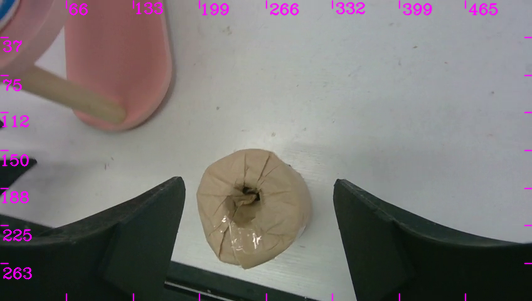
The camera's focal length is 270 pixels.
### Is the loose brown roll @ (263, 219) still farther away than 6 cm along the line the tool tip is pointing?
nope

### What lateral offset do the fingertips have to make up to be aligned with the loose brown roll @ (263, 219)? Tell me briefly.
Should be 0.3 cm right.

